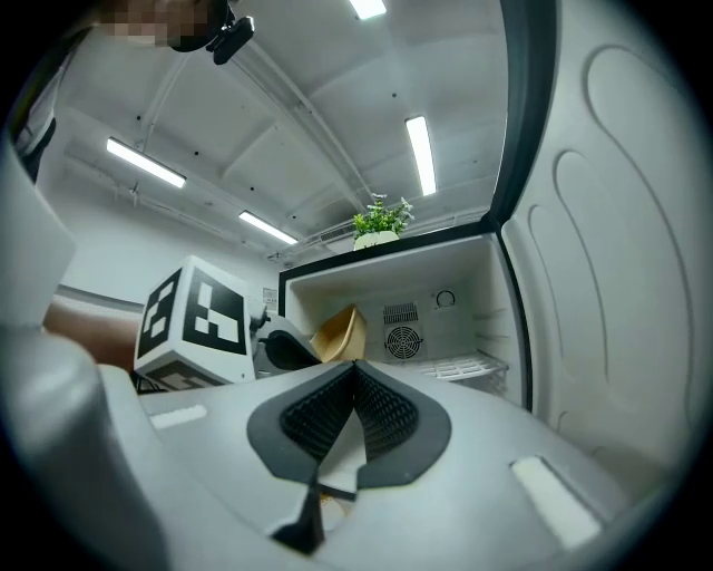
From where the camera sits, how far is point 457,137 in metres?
1.901

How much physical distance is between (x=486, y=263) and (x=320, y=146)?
254.2 cm

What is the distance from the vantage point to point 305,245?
3840 millimetres

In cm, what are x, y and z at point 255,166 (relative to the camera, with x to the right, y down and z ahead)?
(-155.4, -175.6, 204.1)

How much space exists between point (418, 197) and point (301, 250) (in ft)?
9.396

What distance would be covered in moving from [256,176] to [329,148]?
1.250m

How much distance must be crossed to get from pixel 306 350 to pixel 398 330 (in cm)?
27.1

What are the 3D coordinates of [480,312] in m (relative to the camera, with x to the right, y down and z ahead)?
(0.247, 0.062, 0.291)

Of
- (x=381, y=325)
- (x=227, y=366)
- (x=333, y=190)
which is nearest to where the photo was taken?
(x=227, y=366)

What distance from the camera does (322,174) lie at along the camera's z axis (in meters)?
2.423

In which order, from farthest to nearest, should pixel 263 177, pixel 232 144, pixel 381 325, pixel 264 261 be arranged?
pixel 264 261 > pixel 263 177 > pixel 232 144 > pixel 381 325

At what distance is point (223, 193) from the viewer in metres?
2.131

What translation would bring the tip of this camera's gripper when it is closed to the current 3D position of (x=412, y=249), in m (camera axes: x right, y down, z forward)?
(0.090, -0.102, 0.139)

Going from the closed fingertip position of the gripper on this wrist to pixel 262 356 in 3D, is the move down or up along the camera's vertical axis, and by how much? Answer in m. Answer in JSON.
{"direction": "down", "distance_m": 0.023}

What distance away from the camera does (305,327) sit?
1.107 ft

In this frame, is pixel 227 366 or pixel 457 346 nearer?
pixel 227 366

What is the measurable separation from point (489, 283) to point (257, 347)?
335 millimetres

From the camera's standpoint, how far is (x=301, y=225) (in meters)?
3.598

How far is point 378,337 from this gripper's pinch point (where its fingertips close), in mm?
343

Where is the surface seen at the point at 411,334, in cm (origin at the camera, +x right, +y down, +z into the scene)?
(13.5, 13.0, 40.0)

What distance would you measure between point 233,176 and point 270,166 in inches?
26.21

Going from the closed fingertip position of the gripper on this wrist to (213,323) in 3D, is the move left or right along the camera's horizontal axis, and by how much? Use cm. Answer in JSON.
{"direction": "left", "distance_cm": 8.4}

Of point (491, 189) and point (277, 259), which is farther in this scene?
point (277, 259)

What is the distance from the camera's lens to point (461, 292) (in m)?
0.375

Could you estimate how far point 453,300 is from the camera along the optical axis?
1.255ft

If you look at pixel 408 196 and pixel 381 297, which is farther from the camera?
pixel 408 196

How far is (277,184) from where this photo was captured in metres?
2.466
